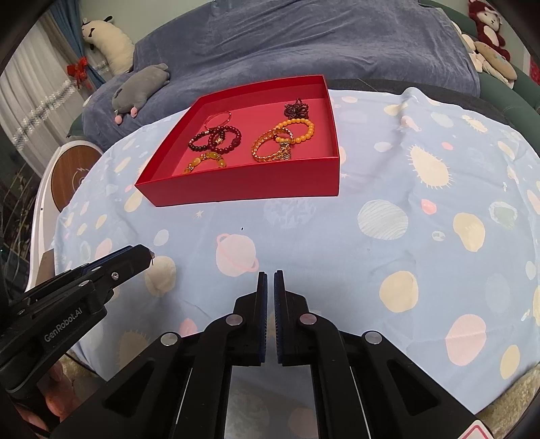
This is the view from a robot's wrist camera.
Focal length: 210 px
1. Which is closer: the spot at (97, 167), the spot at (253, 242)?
spot at (253, 242)
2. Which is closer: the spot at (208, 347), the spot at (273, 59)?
spot at (208, 347)
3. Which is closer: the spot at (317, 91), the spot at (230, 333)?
spot at (230, 333)
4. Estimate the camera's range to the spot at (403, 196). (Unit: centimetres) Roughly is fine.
18
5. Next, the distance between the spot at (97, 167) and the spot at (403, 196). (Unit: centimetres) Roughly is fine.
75
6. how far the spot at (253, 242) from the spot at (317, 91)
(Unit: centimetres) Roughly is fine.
29
